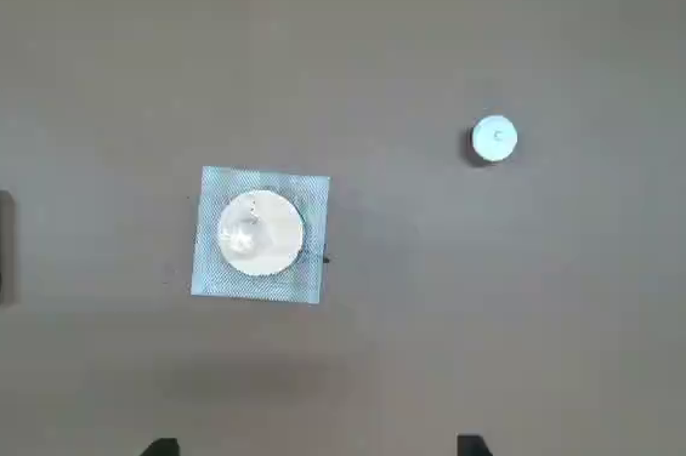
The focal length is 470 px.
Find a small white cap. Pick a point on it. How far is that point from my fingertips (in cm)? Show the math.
Where the fingertips would meet: at (323, 439), depth ≈ 15.6 cm
Small white cap: at (494, 136), depth ≈ 55.1 cm
Forward = object depth − fingertip depth = 55.1 − 15.6 = 39.5 cm
Right of the fingertips ≈ 18.0 cm
Down from the fingertips ≈ -21.8 cm
Total distance = √(forward² + right² + down²) = √(39.5² + 18.0² + (-21.8)²) = 48.6 cm
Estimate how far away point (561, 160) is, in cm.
58.4
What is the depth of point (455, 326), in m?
0.596
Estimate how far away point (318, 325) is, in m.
0.596
